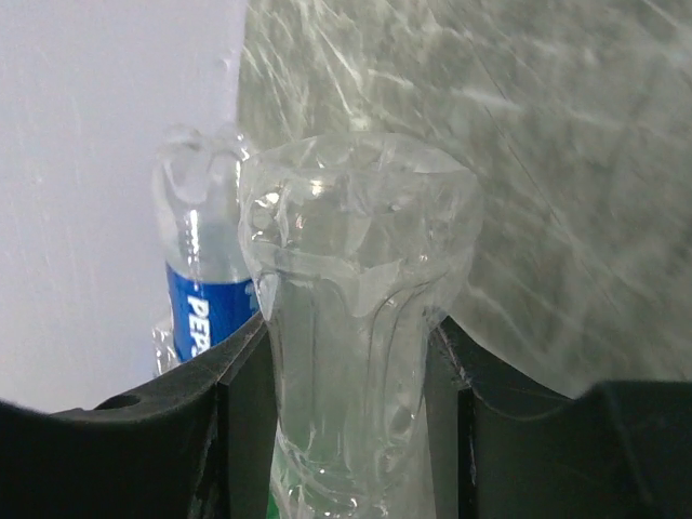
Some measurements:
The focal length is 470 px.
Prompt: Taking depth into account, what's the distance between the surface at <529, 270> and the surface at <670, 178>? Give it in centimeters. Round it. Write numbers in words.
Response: Four centimetres.

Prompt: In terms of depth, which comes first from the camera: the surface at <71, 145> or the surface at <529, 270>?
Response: The surface at <529, 270>.

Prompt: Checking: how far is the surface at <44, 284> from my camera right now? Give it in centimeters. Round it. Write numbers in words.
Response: Thirty-two centimetres.

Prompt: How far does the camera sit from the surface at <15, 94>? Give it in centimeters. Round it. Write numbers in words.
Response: Twenty-four centimetres.

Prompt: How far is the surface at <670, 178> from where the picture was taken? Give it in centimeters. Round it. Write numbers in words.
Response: Nine centimetres.

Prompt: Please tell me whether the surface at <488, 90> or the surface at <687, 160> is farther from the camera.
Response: The surface at <488, 90>.

